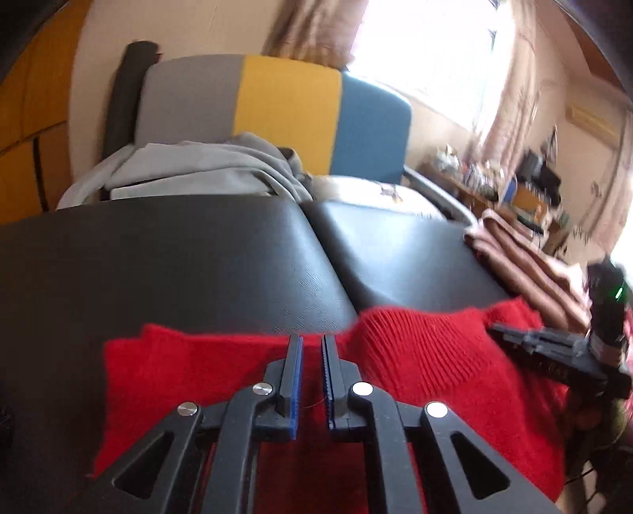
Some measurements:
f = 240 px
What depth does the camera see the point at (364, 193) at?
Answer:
Around 29.1 in.
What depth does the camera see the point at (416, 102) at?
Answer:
Around 41.0 in.
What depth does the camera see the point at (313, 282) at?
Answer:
Around 9.9 in.
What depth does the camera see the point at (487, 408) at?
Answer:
Around 4.4 in.
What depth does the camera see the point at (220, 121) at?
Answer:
Around 26.5 in.
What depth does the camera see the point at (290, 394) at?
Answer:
Around 2.9 in.
